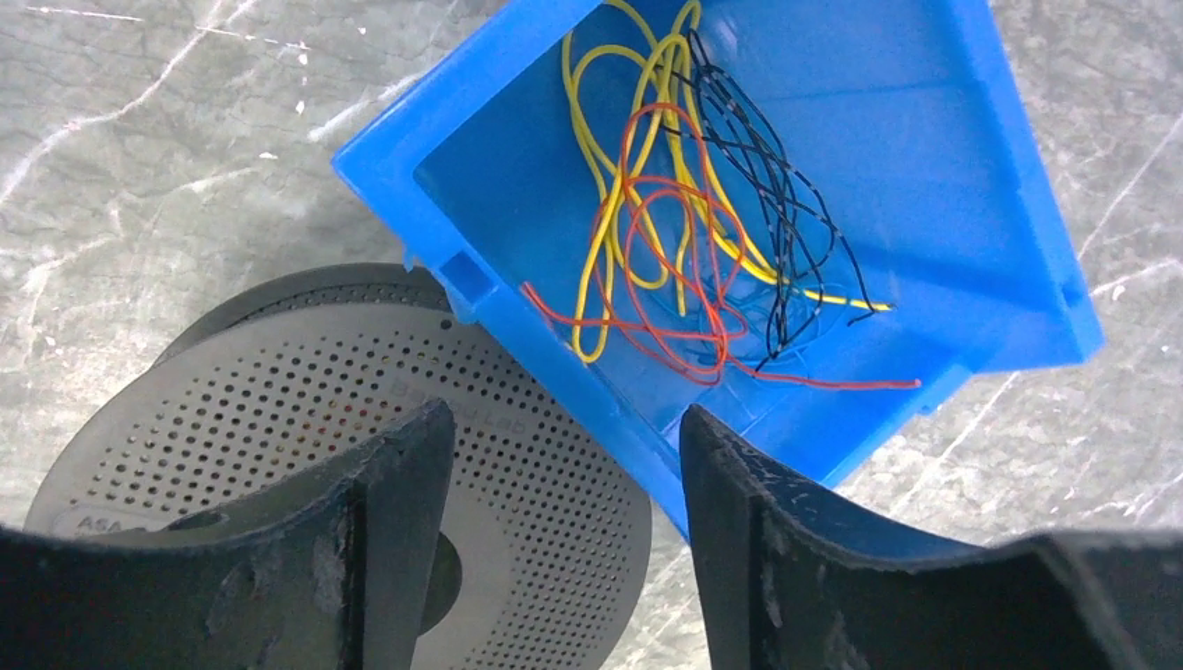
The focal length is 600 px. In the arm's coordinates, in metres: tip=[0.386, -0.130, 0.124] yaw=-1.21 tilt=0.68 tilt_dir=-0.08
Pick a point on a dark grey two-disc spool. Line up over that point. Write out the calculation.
Dark grey two-disc spool: at (268, 391)
Where the gripper would land: (561, 404)
Gap right in the image ≈ -0.074 m
Gap up in the image ≈ -0.005 m, ignoring height (the point only appears above the landing spot because of the viewpoint)
Image right, in the arm's axes = (cos(yaw), sin(yaw)) = (cos(-1.21), sin(-1.21)) = (0.353, -0.936)
Image up, in the arm's axes = (-sin(yaw), cos(yaw)) = (0.936, 0.353)
Move = gap right × image right + gap up × image up = -0.074 × (0.353, -0.936) + (-0.005) × (0.936, 0.353) = (-0.031, 0.067) m
Target = tip + move = (0.386, -0.130) + (-0.031, 0.067) = (0.355, -0.063) m
Distance to move = √((-0.031)² + 0.067²) = 0.074 m
Lined up already (within 0.02 m)? 0.074 ≥ 0.02, so no
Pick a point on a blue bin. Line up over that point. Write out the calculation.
Blue bin: at (876, 80)
Where the gripper would land: (561, 404)
Gap right in the image ≈ 0.115 m
Gap up in the image ≈ 0.086 m
Image right, in the arm's axes = (cos(yaw), sin(yaw)) = (cos(-1.21), sin(-1.21)) = (0.353, -0.936)
Image up, in the arm's axes = (-sin(yaw), cos(yaw)) = (0.936, 0.353)
Move = gap right × image right + gap up × image up = 0.115 × (0.353, -0.936) + 0.086 × (0.936, 0.353) = (0.121, -0.077) m
Target = tip + move = (0.386, -0.130) + (0.121, -0.077) = (0.507, -0.207) m
Distance to move = √(0.121² + (-0.077)²) = 0.143 m
Lined up already (within 0.02 m)? 0.143 ≥ 0.02, so no
